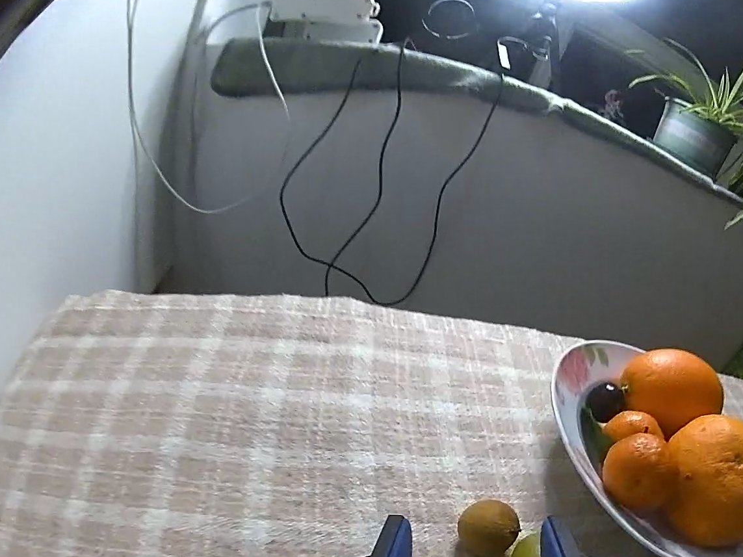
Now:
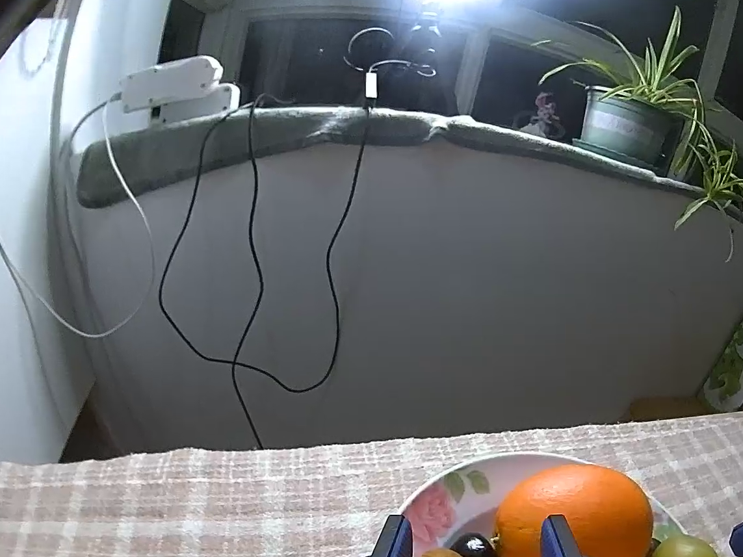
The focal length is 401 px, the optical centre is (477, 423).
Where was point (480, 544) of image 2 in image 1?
[613, 388]
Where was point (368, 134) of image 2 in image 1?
[500, 97]
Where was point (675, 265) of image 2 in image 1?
[715, 262]
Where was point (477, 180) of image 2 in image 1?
[575, 155]
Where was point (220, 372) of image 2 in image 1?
[315, 271]
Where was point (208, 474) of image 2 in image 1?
[371, 320]
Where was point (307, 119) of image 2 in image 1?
[451, 71]
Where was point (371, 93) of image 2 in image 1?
[505, 64]
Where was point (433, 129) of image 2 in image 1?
[551, 106]
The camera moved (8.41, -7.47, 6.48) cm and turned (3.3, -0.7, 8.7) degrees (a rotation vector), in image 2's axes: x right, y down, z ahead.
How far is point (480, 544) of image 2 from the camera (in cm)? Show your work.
In image 1: (613, 388)
Lens distortion: small
Corrected for the turn = (613, 388) rotated by (-3.3, 0.7, -8.7) degrees = (613, 390)
Disparity in y = 390 − 544 = -154 px
Pixels from centre = 390 − 423 = -33 px
Depth = (focal length × move down − pixels from centre × move ahead) ÷ disparity = (401 × (-7.47) − (-33) × 6.48) ÷ (-154) = (-2995.47 − (-213.84)) ÷ (-154) = -2781.63 ÷ (-154) = 18.1 cm
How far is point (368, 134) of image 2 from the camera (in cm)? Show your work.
In image 1: (500, 97)
Lens distortion: too large to triangulate
Depth ≈ 32.0 cm
